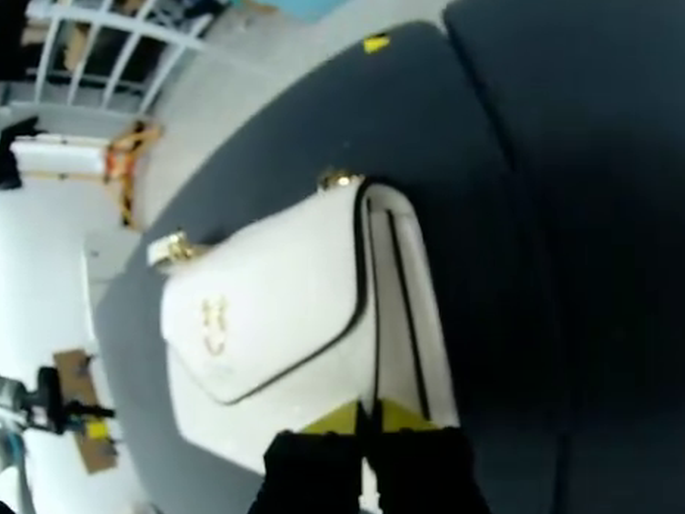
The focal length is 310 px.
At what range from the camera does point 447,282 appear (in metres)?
0.143

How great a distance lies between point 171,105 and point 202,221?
289.2cm

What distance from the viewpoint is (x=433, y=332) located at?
0.123m

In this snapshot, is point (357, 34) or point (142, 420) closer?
point (142, 420)

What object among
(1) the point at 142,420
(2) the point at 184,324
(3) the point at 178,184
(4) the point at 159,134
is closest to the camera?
(2) the point at 184,324

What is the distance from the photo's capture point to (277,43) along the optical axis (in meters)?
1.467

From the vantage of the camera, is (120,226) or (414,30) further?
(120,226)

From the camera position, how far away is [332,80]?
0.191 meters

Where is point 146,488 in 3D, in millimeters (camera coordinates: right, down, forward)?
(-688, 749, 685)

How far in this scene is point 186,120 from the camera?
2.086m

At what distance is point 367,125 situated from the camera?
0.173 metres

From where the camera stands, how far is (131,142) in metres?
2.545

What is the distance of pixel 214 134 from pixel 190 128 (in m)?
0.442

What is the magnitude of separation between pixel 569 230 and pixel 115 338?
839mm

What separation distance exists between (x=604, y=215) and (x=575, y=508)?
0.150 metres

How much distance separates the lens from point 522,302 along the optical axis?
4.77 inches

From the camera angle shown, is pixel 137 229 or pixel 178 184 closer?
pixel 178 184

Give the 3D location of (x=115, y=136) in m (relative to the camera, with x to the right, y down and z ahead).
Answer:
(-2.458, -1.343, 2.554)

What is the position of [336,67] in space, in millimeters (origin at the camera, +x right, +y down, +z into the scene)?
(-6, -132, 189)

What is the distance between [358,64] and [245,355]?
191mm

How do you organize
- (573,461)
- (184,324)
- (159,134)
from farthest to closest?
(159,134) → (184,324) → (573,461)

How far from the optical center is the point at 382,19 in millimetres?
1075

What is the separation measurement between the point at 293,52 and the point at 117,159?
233.9cm
